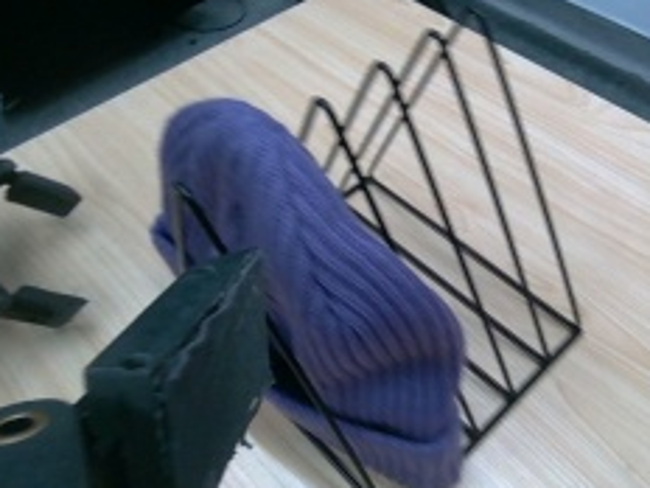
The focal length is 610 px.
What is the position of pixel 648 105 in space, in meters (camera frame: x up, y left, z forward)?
(0.325, -0.753, 1.320)

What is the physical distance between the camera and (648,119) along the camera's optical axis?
1.285m

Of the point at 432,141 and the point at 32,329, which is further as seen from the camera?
the point at 432,141

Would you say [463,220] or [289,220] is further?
[463,220]

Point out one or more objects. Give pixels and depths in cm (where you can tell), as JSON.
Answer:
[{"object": "rack", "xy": [491, 175]}, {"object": "hat", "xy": [315, 281], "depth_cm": 21.6}]

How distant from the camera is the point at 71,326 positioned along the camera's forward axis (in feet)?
1.347

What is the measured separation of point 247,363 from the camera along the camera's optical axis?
0.300ft

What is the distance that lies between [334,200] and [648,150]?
33.6cm

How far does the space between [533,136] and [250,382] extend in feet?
1.386

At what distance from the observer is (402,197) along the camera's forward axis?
439 mm

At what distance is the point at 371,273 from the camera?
21.3 cm

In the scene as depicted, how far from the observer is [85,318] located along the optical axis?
0.413 m

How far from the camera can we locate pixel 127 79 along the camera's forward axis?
5.526 feet

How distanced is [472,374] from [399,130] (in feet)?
0.719

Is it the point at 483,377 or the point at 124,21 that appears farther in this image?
the point at 124,21

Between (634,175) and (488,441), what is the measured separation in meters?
0.236

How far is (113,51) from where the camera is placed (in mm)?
1711

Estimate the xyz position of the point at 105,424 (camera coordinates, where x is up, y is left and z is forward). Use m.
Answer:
(-0.019, 0.023, 0.070)
